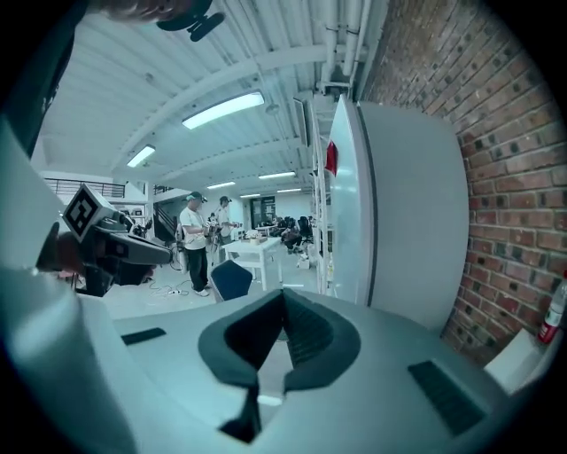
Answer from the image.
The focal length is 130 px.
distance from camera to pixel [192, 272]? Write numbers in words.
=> one hundred eighty-five centimetres
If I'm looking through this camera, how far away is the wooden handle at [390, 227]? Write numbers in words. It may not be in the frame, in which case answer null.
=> null
